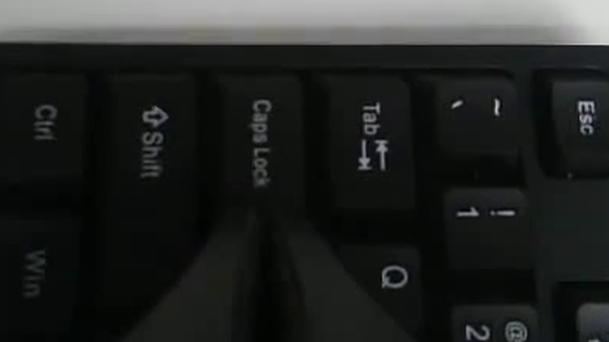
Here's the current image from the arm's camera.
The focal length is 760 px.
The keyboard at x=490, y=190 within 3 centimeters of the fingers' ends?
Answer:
no
